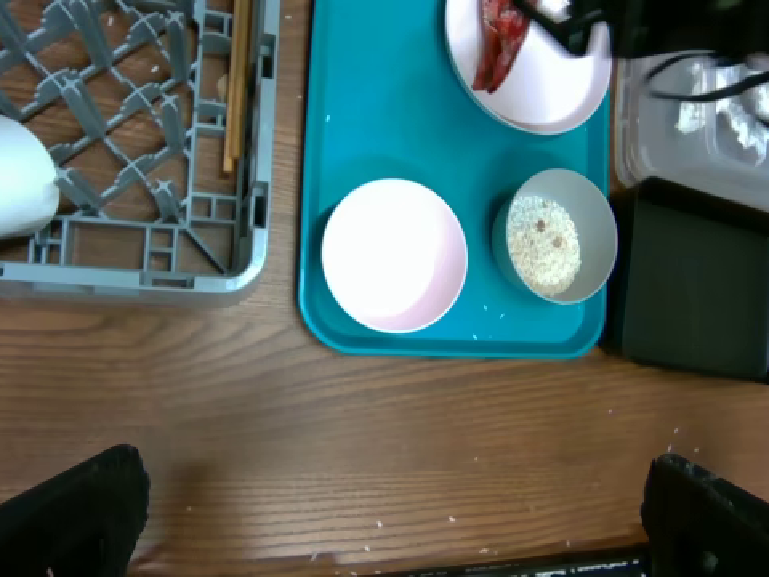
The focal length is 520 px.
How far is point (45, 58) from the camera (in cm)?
37.1
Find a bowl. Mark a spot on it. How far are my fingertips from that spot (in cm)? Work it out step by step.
Where the fingertips would meet: pixel (392, 474), depth ≈ 9.5 cm
Bowl: pixel (393, 246), depth ≈ 43.3 cm
Ahead = object depth − fingertip depth = 43.3 − 9.5 = 33.8 cm
Right of the fingertips ≈ -0.3 cm
Down from the fingertips ≈ -7.0 cm
Distance = √(ahead² + right² + down²) = √(33.8² + (-0.3)² + (-7.0)²) = 34.5 cm
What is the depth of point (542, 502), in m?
0.497
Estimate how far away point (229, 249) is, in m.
0.403
